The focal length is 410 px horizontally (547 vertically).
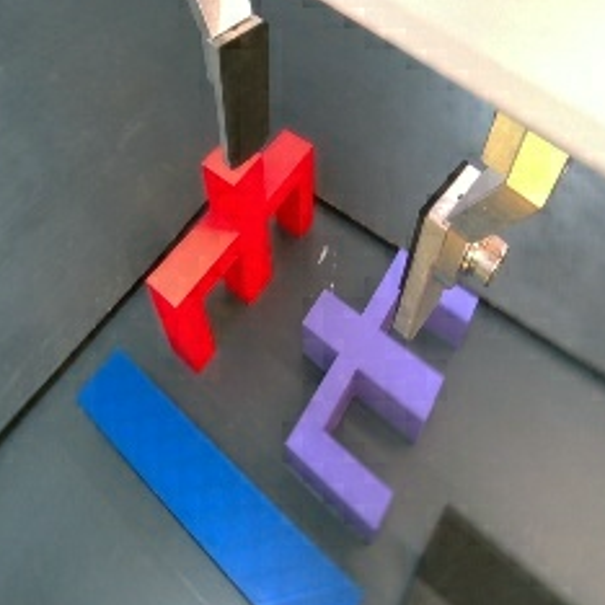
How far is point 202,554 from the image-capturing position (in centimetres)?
25.7

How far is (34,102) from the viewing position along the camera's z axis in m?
0.30

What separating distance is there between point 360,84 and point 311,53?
57 mm

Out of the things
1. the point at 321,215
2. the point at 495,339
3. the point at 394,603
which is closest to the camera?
the point at 394,603

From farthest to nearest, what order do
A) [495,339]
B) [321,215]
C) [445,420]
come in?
[321,215] > [495,339] > [445,420]

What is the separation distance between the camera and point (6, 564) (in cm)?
25.4

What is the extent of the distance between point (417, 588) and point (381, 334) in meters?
0.12

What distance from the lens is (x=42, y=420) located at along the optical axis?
0.979 feet

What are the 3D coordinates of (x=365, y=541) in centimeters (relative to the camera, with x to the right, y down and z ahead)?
(4.1, 11.5, 26.0)

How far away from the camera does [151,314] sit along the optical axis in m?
0.34

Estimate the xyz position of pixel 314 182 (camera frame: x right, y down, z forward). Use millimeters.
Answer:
(11, -88, 395)

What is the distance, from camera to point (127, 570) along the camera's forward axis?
9.96 inches

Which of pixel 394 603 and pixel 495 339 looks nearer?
pixel 394 603

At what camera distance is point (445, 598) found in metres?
0.24

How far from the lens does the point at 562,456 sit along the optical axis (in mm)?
285

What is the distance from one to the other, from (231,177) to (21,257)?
6.61 inches

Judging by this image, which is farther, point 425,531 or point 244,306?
point 244,306

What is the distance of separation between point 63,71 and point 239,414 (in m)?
0.25

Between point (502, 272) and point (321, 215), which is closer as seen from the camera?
point (502, 272)

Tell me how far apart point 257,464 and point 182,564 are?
67 mm

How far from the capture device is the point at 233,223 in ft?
0.95

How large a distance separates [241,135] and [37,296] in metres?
0.22

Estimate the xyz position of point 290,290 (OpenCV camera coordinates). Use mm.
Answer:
(-10, -8, 352)
